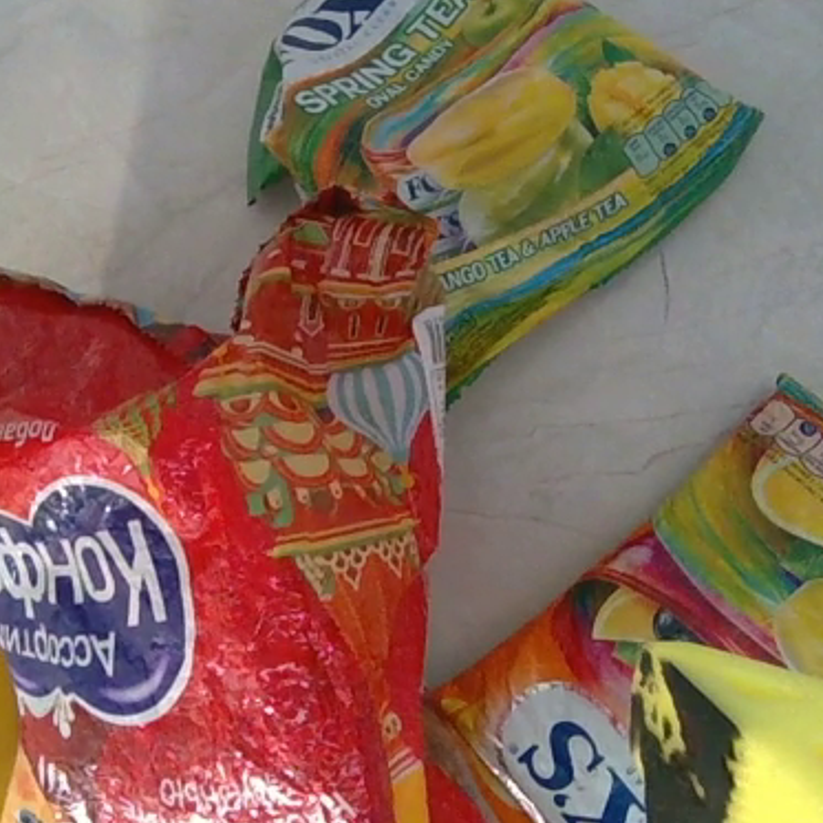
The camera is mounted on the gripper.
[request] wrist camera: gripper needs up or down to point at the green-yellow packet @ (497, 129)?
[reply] up
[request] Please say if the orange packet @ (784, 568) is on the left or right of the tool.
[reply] right
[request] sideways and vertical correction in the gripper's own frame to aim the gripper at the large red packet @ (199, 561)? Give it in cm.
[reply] 2.6 left, 5.1 down
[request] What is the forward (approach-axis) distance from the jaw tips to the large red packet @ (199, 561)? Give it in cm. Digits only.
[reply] 8.4
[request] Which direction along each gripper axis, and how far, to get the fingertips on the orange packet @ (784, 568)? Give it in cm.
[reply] 12.4 right, 7.7 down, 11.3 forward
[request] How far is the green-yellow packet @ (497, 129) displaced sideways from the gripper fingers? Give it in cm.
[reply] 5.2 right
